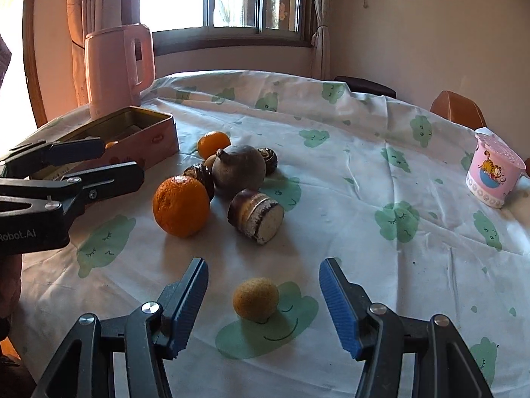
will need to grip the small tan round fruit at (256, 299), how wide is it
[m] 0.026
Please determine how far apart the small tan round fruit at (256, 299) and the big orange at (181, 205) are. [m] 0.082
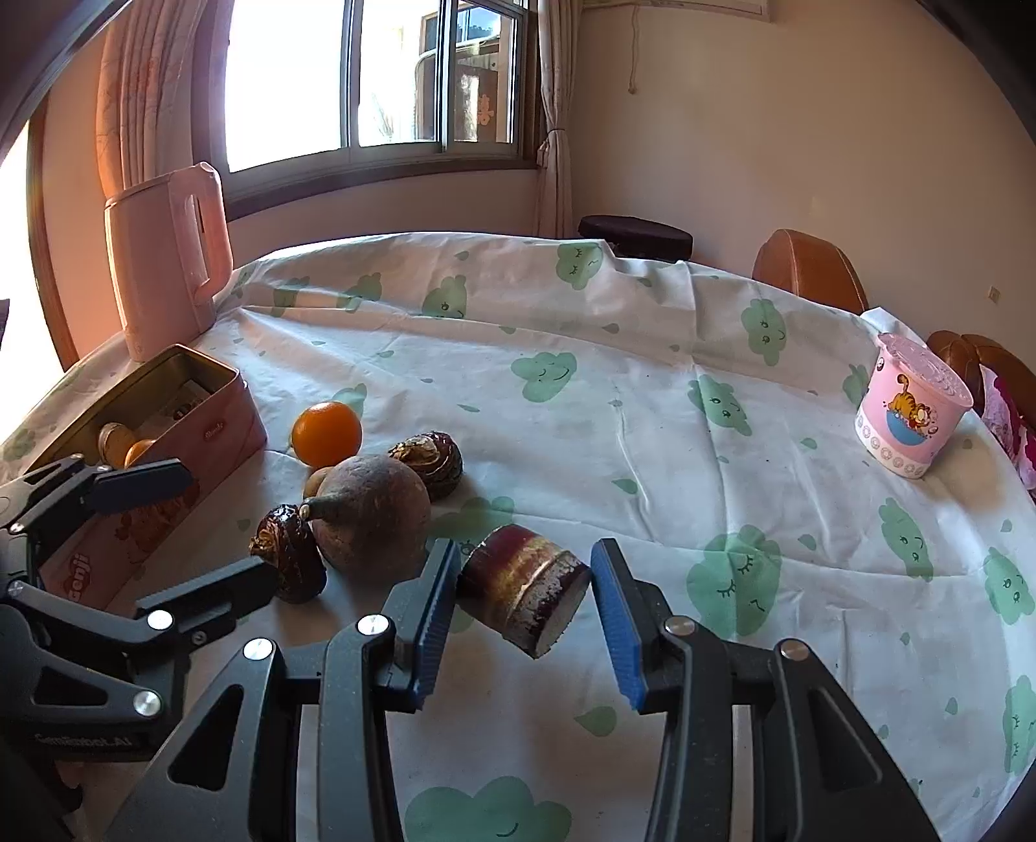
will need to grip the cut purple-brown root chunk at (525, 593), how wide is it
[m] 0.035
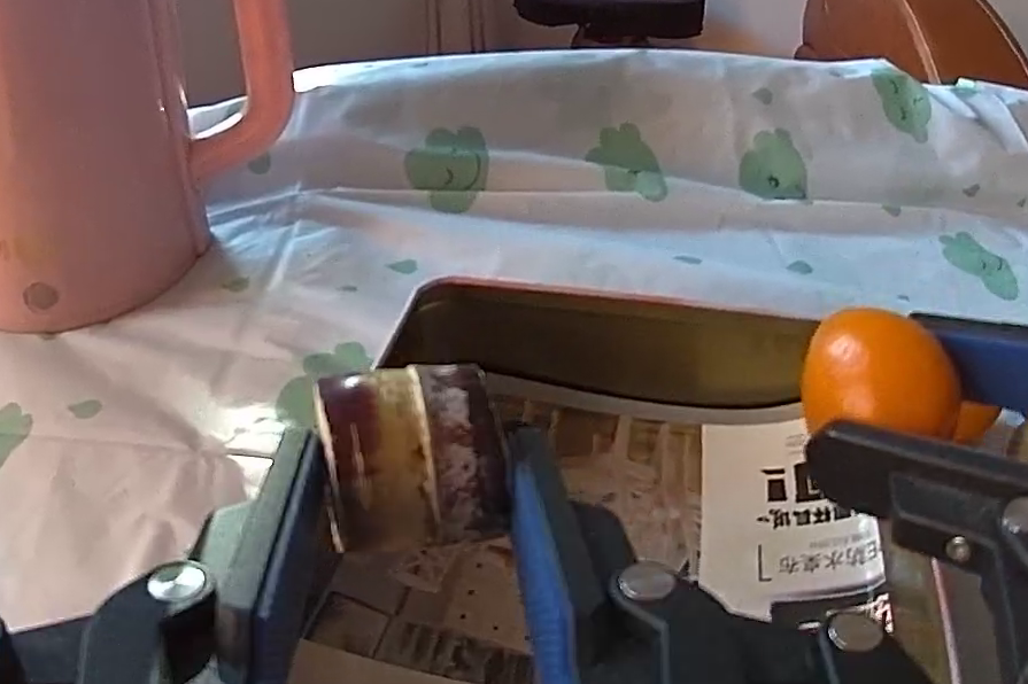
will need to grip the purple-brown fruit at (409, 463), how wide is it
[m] 0.027
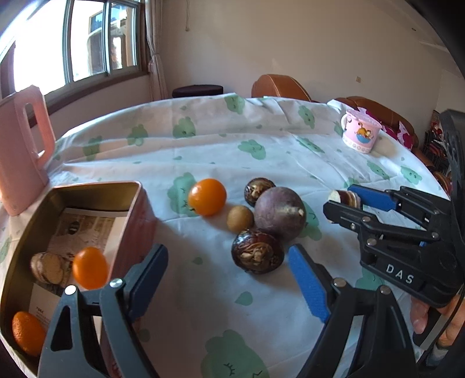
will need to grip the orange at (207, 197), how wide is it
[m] 0.037
